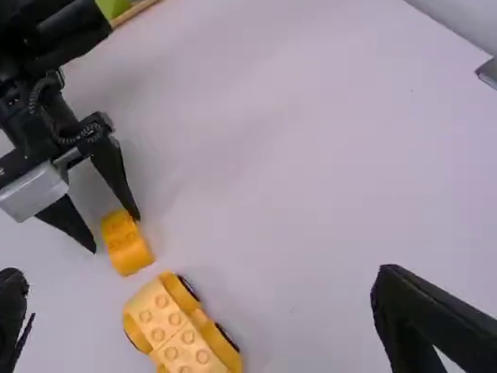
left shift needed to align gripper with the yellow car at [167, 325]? yes
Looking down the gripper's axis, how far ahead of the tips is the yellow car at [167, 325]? 11.5 cm
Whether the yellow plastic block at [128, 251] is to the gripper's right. no
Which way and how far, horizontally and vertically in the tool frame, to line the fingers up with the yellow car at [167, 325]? left 2.4 cm, then down 15.8 cm
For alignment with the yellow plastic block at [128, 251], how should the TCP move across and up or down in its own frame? left 6.3 cm, then down 14.3 cm
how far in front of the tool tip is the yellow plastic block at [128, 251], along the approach 17.9 cm
